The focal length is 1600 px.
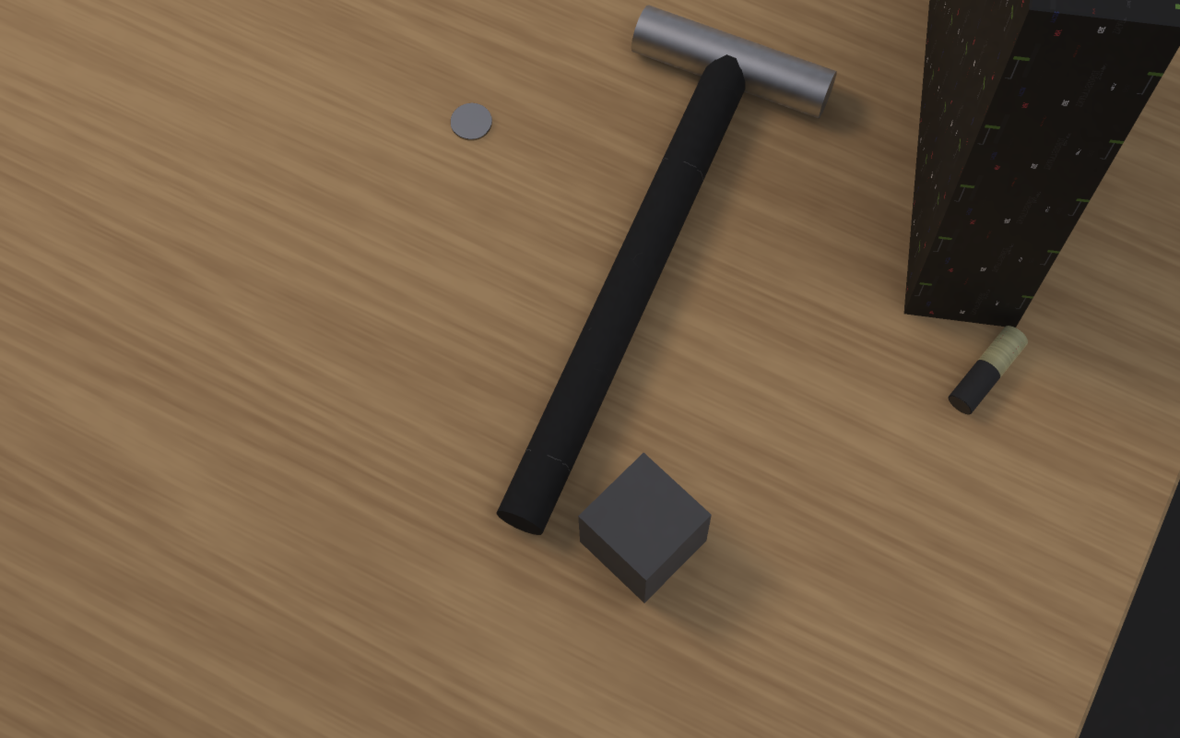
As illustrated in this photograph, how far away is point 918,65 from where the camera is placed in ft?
2.925

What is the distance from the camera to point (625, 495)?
0.754 metres

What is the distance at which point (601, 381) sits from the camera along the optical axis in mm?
800

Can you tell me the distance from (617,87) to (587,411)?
0.202m

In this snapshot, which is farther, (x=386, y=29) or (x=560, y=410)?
(x=386, y=29)

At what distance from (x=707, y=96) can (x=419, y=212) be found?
166 mm

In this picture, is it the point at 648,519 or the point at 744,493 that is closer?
the point at 648,519

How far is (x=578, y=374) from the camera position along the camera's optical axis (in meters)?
0.797

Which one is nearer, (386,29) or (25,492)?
(25,492)

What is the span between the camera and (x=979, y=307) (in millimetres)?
814

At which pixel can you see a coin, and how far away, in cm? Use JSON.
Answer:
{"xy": [471, 122], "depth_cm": 87.9}

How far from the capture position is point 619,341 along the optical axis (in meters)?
0.807

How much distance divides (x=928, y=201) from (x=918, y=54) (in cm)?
13.7

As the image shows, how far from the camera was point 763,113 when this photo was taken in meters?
0.881

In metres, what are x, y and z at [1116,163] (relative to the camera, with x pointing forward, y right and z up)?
(0.866, 0.285, 0.111)

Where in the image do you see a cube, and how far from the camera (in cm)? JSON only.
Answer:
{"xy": [643, 527], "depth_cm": 74.8}

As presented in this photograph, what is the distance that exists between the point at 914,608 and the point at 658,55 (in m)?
0.328

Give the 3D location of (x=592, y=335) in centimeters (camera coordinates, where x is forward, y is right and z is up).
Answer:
(80.6, 0.1, 1.7)

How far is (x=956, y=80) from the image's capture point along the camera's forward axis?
75.1cm
